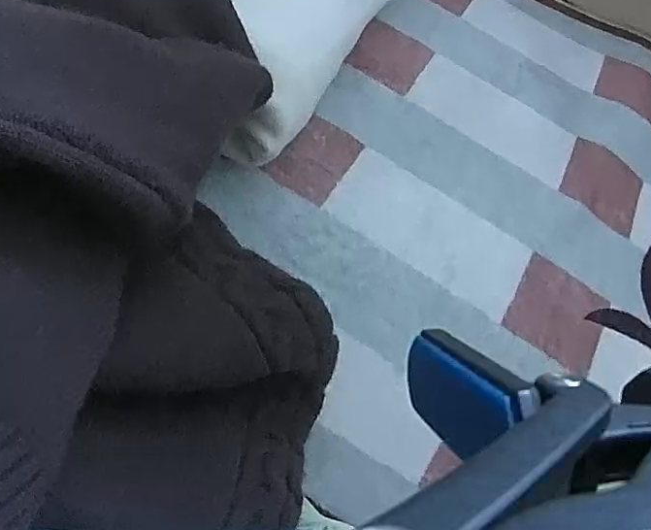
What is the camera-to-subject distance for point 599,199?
21.04 inches

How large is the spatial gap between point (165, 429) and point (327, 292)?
16.0cm

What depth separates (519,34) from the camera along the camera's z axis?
0.629 m

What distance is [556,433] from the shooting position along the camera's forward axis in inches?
3.66

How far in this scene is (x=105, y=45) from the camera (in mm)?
308

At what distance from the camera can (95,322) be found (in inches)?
10.92

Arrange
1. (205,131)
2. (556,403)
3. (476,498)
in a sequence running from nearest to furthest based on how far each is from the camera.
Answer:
1. (476,498)
2. (556,403)
3. (205,131)

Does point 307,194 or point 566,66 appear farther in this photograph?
point 566,66

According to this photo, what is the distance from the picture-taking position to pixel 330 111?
51.2 cm

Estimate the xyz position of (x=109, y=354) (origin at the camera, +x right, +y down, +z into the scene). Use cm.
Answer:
(-8.7, 3.8, 28.6)

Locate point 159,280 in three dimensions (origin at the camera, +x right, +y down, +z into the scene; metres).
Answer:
(-0.072, 0.007, 0.313)

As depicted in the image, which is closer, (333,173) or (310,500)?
(310,500)

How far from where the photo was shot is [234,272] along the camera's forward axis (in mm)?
332

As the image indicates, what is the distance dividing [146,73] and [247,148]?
126 mm

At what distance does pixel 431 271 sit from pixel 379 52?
0.657 ft

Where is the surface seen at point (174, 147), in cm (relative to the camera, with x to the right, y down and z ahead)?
(-6.5, -5.1, 30.6)

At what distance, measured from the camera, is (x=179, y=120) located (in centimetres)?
31.4

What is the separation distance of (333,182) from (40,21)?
232 millimetres

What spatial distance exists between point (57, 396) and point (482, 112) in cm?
40.9

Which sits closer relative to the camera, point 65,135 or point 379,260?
point 65,135

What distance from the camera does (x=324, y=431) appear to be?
0.388 metres

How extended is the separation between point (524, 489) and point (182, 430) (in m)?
0.239

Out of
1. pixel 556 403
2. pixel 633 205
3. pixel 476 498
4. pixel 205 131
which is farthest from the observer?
pixel 633 205
